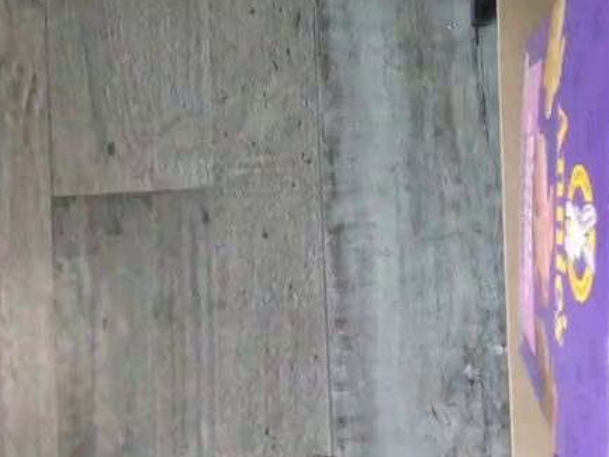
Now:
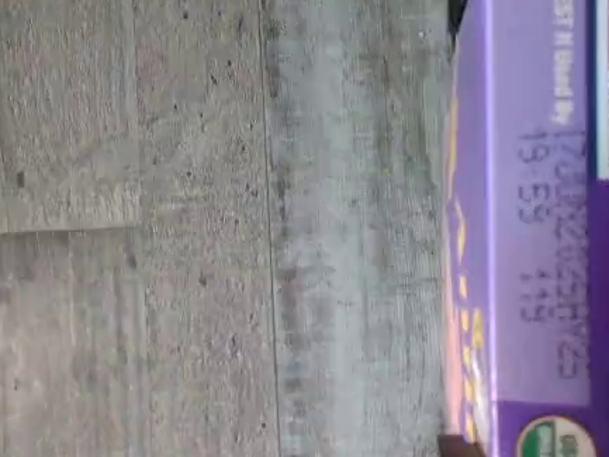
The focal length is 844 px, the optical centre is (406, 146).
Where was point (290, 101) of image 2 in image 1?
[339, 84]
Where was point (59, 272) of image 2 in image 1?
[143, 227]
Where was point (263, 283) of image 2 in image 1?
[315, 236]
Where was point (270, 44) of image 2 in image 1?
[323, 35]
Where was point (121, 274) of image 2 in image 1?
[196, 229]
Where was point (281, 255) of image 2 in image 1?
[331, 213]
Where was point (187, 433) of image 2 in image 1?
[251, 365]
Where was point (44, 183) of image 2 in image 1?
[131, 152]
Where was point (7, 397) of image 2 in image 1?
[96, 335]
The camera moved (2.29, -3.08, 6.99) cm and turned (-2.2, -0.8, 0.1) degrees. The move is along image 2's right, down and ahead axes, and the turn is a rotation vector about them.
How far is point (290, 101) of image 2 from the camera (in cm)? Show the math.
In image 1: (339, 84)
Lens distortion: small
With the camera's turn undone = (339, 84) rotated by (2.2, 0.8, -0.1) degrees = (350, 51)
Shift in x = 350 - 290 = 60 px
Pixels from centre = 350 - 406 = -56 px
Depth = (focal length * move right - pixels from centre * move ahead) / shift = (844 * 2.29 - (-56) * 6.99) / 60 = (1932.76 - (-391.44)) / 60 = 2324.2 / 60 = 38.7 cm
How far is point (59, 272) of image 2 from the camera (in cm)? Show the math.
In image 1: (143, 227)
Lens distortion: small
With the camera's turn undone = (143, 227) rotated by (2.2, 0.8, -0.1) degrees = (157, 195)
Shift in x = 157 - 59 = 98 px
Pixels from centre = 157 - 406 = -249 px
Depth = (focal length * move right - pixels from centre * move ahead) / shift = (844 * 2.29 - (-249) * 6.99) / 98 = (1932.76 - (-1740.51)) / 98 = 3673.27 / 98 = 37.5 cm
